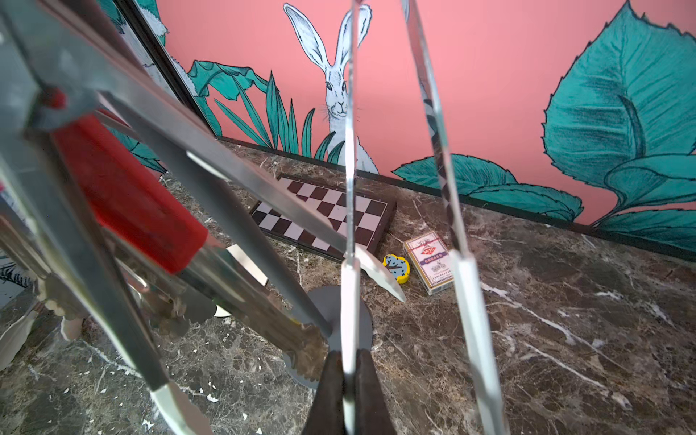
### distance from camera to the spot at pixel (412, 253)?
Approximately 406 mm.

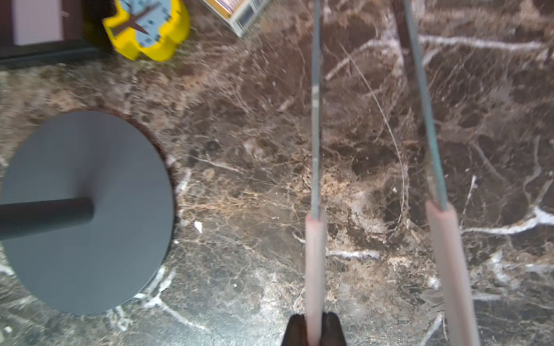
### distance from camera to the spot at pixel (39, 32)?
Approximately 205 mm.

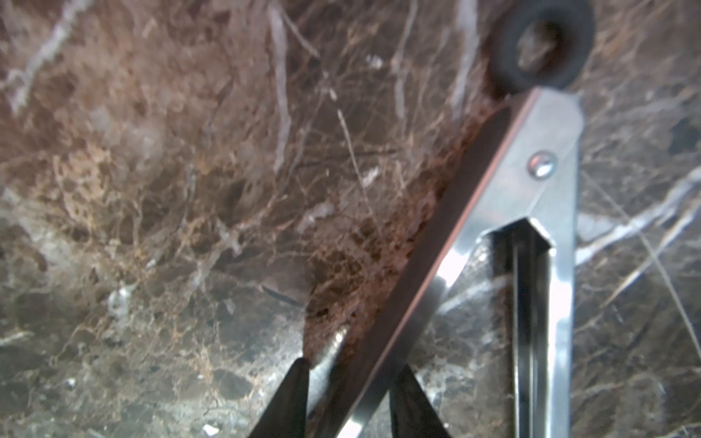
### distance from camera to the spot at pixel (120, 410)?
Approximately 118 mm.

